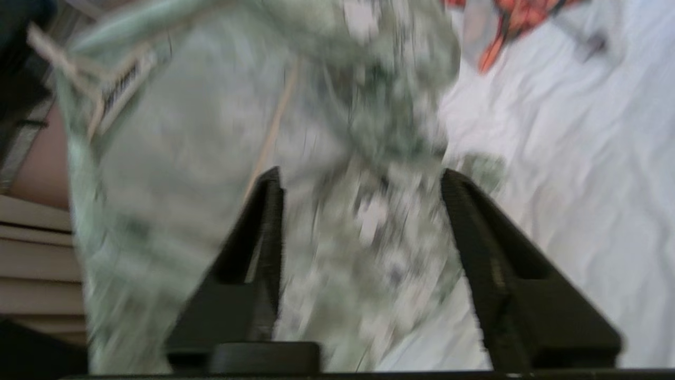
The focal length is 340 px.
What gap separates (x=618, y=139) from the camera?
57.8 cm

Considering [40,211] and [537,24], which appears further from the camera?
[40,211]

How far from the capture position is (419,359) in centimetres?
65.3

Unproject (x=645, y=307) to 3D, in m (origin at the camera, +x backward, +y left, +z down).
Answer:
(-0.488, -0.450, 0.172)

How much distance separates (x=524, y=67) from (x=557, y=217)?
33.5cm

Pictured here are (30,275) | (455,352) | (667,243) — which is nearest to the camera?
(667,243)

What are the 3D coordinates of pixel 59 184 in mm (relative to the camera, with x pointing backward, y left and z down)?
(-1351, 1124, -24)

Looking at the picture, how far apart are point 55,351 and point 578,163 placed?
2.702 feet

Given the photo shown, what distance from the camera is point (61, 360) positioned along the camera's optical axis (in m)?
0.377

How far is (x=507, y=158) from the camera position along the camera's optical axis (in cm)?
67.4

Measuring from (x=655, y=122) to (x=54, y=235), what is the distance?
71.69 inches

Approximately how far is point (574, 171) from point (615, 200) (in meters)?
0.081

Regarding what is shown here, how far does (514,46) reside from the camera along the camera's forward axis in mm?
746

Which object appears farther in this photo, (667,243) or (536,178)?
(536,178)

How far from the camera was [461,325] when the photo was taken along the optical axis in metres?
0.610

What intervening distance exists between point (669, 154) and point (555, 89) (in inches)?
8.70

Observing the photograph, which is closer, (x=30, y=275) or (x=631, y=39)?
(x=631, y=39)

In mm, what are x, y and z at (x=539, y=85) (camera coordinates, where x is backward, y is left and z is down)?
(-690, -415, -215)

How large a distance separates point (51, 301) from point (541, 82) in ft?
5.675

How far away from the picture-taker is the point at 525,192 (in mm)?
648

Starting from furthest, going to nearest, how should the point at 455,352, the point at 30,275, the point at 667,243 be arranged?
the point at 30,275, the point at 455,352, the point at 667,243

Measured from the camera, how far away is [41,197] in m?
1.324

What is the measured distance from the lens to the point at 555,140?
0.638m
